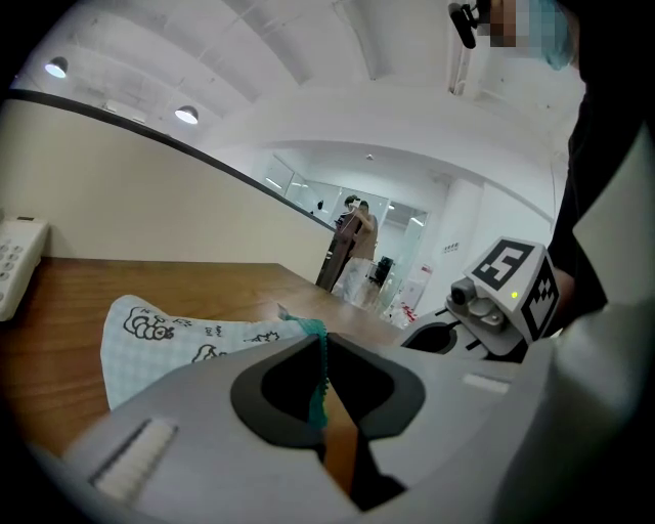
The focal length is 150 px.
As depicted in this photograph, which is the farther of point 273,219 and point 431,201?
point 431,201

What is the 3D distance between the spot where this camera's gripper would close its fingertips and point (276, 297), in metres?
0.298

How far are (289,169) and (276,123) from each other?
4.636ft

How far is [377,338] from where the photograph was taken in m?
0.352

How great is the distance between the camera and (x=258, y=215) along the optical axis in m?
0.490

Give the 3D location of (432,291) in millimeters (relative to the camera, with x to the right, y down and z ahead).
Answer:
(1462, 434, 1810)

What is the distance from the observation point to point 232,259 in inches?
18.16

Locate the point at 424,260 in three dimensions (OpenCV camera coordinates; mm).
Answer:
(1909, 27, 2639)

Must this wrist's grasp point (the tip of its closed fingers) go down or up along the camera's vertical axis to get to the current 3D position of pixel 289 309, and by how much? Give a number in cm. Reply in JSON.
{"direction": "down", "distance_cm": 6.4}

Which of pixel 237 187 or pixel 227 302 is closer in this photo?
pixel 227 302

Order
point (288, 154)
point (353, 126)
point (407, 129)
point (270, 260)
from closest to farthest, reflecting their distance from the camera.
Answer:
point (270, 260), point (407, 129), point (353, 126), point (288, 154)

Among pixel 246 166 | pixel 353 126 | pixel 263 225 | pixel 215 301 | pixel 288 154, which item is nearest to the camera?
pixel 215 301

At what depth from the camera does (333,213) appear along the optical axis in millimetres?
3813

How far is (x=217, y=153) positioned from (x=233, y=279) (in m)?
4.473

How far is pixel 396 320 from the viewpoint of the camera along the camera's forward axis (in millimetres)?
1713

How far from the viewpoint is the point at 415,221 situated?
3302 millimetres

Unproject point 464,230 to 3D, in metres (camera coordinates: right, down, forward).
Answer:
(1.689, -0.341, 1.469)

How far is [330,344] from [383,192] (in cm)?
383.0

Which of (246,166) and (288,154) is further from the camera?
(288,154)

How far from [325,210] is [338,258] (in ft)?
8.237

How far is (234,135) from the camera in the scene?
2.695m

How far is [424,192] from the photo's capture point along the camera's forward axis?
288.4 cm

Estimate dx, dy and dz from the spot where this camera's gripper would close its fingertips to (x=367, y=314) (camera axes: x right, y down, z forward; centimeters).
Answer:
(14.0, 13.4, 38.2)

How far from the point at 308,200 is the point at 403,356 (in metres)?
4.360

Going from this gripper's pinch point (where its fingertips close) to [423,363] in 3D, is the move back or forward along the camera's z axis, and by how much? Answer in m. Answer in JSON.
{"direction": "back", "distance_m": 0.057}

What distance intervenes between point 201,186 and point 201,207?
5.1 cm

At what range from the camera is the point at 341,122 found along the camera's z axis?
171.7 centimetres
